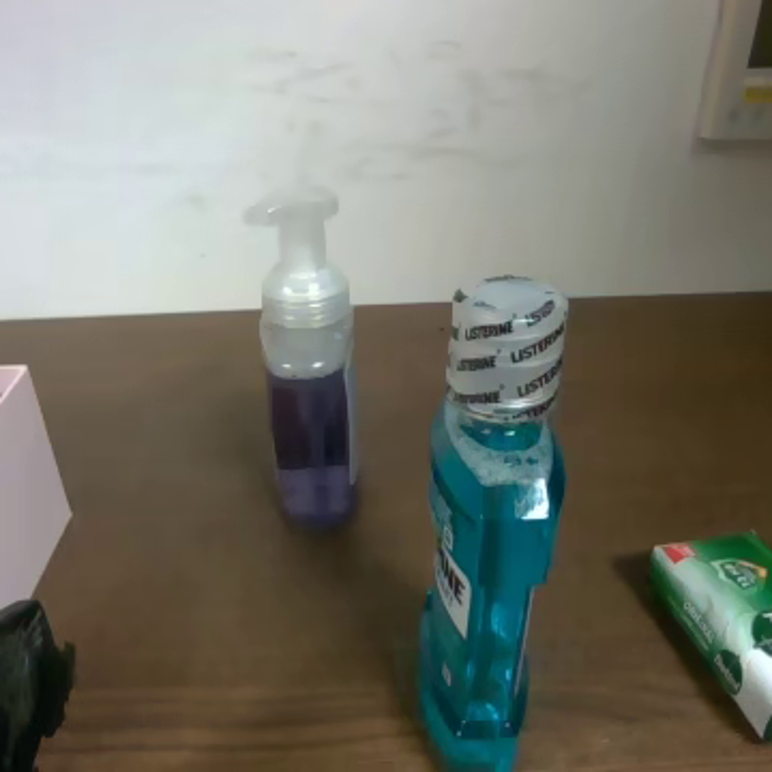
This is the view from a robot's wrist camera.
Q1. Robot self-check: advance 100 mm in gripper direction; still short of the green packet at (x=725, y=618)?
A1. Yes

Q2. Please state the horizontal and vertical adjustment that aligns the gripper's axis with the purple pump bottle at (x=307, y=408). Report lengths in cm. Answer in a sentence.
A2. The alignment correction needed for the purple pump bottle at (x=307, y=408) in the end effector's frame is 3.9 cm left and 7.8 cm down.

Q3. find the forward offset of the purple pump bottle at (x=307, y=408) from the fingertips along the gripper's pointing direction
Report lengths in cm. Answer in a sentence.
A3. The approach-axis offset between the TCP and the purple pump bottle at (x=307, y=408) is 22.7 cm.

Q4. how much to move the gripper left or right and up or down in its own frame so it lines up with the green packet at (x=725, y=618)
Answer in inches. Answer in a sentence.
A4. To line the gripper up with the green packet at (x=725, y=618) in its own frame, it should move 5.3 in right and 5.1 in down.

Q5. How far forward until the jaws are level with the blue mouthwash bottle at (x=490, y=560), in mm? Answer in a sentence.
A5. In the gripper's forward direction, the gap from the tips to the blue mouthwash bottle at (x=490, y=560) measures 86 mm.

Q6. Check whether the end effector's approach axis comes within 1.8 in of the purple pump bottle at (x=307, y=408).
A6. No

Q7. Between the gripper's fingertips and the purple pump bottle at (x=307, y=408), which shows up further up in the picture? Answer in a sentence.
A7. In the picture, the purple pump bottle at (x=307, y=408) appears further up.

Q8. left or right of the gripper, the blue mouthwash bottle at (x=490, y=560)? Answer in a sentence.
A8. In this image, the blue mouthwash bottle at (x=490, y=560) sits on the gripper's right.

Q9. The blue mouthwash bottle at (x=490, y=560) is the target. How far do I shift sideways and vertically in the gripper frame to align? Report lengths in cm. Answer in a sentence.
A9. Aligning the claw with the blue mouthwash bottle at (x=490, y=560) in the gripper's frame takes 2.9 cm right and 5.6 cm down.

